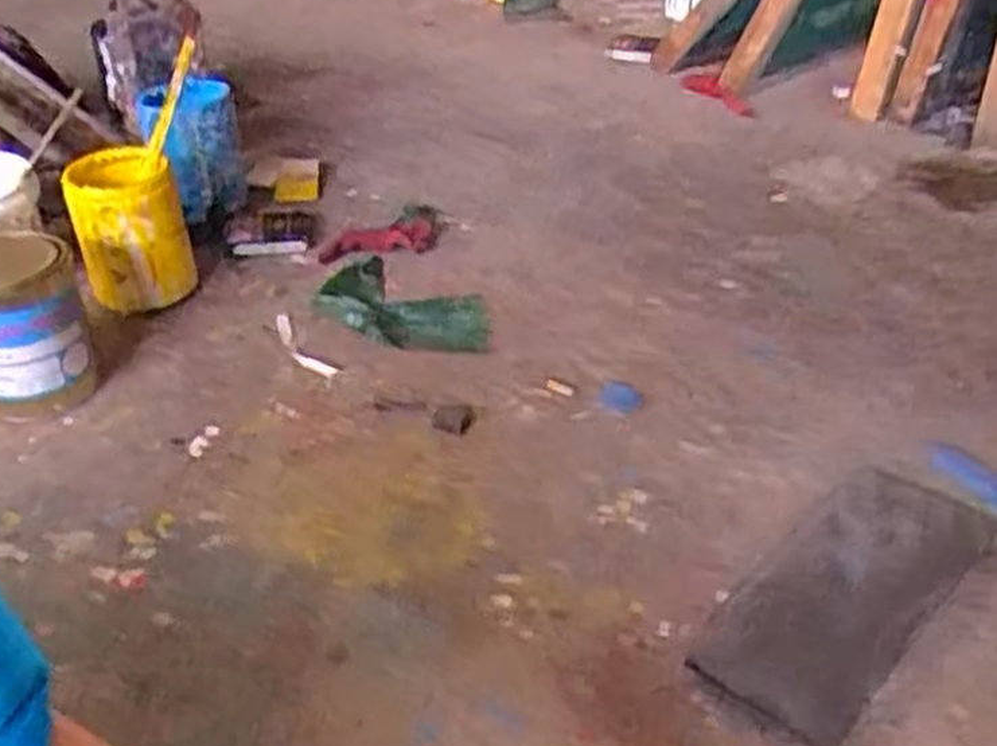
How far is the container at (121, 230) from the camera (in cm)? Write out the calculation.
Endpoints: (108, 149), (151, 311)
Real size ~ 16.6 cm
Apparent size = sqrt((151 - 108)**2 + (311 - 149)**2) = 168 px
Focal length ~ 1070 px
Distance from the camera = focal length * real size / apparent size = 1070 * 16.6 / 168 = 105.7 cm
